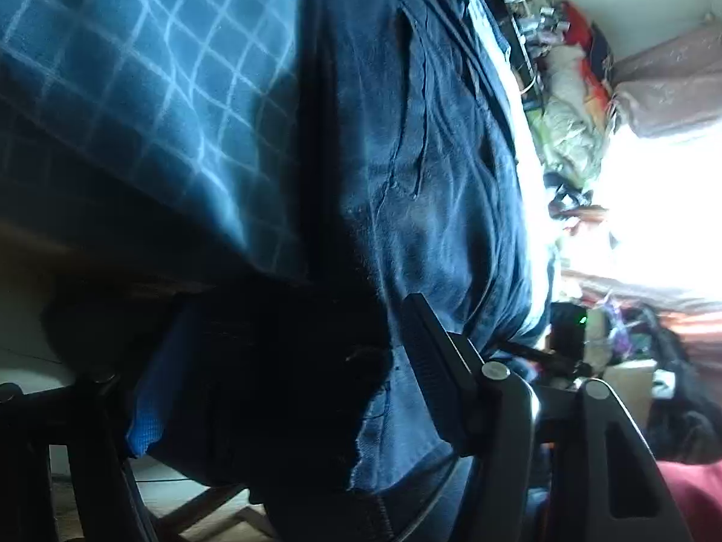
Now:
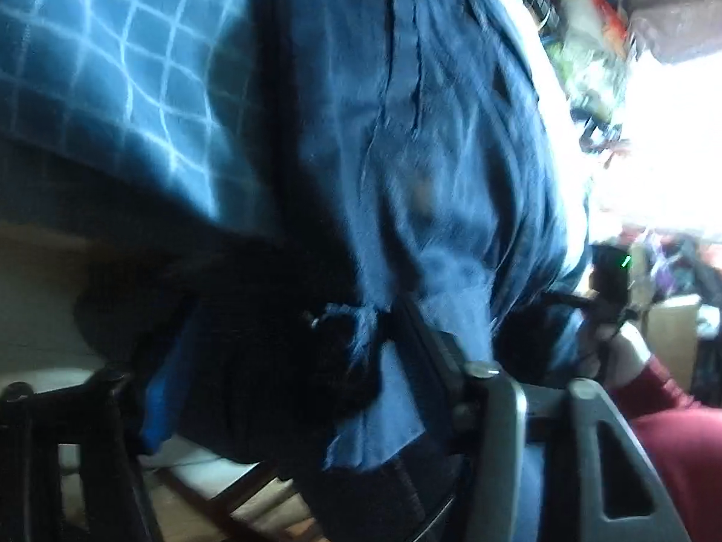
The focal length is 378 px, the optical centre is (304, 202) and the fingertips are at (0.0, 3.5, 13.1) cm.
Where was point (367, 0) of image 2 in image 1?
[388, 68]
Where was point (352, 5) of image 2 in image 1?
[376, 72]
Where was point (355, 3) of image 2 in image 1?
[379, 70]
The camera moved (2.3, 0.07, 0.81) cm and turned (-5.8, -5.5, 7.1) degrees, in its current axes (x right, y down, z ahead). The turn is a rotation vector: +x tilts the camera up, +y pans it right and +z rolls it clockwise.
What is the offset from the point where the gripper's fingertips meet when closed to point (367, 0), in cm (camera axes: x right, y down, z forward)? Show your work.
In image 1: (388, 68)
Lens distortion: large, but it has little effect on this depth
Corrected for the turn = (388, 68) rotated by (5.8, 5.5, -7.1) degrees = (411, 7)
Parallax in x = 411 - 367 = 44 px
Pixels from centre = 411 - 304 = 107 px
Depth = (focal length * move right - pixels from centre * move ahead) / parallax = (378 * 2.3 - 107 * 0.81) / 44 = (869.4 - 86.67) / 44 = 782.73 / 44 = 17.8 cm
Right of the camera ≈ 3.4 cm
Down from the camera ≈ -10.7 cm
Offset = (right, down, depth) - fingertips = (3.4, -10.7, 17.8) - (0.0, 3.5, 13.1) = (3.4, -14.2, 4.7) cm
Between the fingers? no
